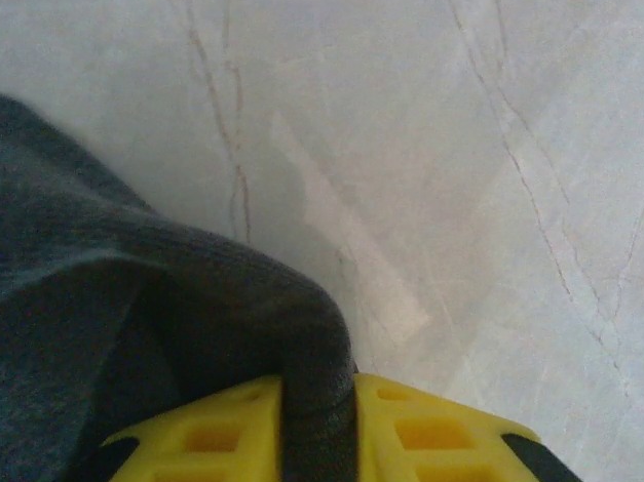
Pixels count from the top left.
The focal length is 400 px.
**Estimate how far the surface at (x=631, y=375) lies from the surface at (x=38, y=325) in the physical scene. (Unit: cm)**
Best guess: 16.7 cm.

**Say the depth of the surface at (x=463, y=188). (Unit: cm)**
Around 9.3 cm.

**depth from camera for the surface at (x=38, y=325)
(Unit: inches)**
2.6 in from the camera.

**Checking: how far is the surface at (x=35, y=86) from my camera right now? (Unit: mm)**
64 mm.

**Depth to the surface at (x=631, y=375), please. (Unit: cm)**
13.4 cm from the camera.

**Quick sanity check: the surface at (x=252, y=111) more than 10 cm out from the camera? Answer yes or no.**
No.

